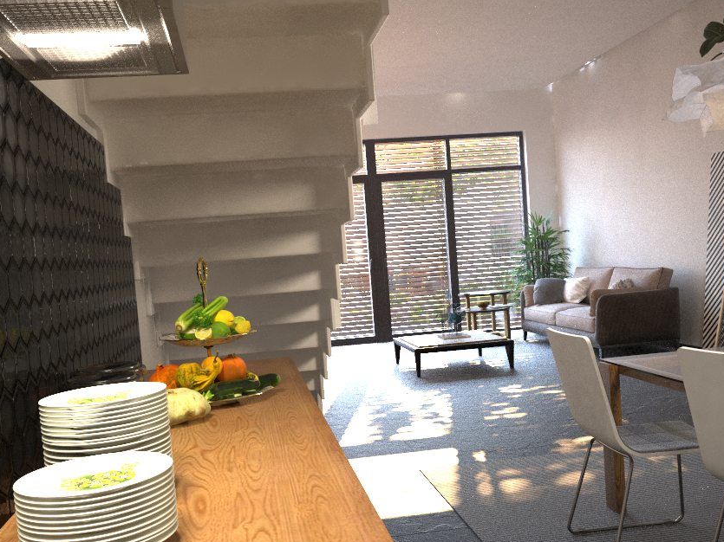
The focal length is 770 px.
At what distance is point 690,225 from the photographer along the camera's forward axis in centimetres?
814

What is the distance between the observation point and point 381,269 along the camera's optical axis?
11.1 metres

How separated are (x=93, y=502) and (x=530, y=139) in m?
10.9

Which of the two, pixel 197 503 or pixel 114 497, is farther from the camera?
pixel 197 503

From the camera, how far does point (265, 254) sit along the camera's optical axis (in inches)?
130

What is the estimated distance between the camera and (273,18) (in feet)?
7.35

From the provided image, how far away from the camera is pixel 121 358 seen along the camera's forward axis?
2554 mm

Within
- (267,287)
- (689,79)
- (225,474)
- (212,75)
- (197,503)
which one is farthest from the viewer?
(267,287)

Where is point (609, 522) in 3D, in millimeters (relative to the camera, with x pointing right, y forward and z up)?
(1105, 3415, -1127)

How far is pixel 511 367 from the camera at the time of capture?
793 centimetres

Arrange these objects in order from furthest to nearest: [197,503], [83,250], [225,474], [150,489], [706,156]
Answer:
[706,156] > [83,250] > [225,474] > [197,503] > [150,489]

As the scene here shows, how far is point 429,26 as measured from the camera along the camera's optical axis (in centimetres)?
750

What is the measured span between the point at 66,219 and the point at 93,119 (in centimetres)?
60

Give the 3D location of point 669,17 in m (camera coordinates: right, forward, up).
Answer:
(3.24, 8.29, 2.67)

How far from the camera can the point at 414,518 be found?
3656 mm

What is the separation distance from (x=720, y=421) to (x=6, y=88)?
84.8 inches

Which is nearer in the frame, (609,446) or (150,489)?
(150,489)

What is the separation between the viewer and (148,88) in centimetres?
236

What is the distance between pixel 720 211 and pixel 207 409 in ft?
22.4

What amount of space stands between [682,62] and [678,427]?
19.6 feet

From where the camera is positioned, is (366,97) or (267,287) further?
(267,287)

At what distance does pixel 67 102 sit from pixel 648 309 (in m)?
7.02

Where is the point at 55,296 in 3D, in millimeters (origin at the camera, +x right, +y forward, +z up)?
(-692, 1715, -58)
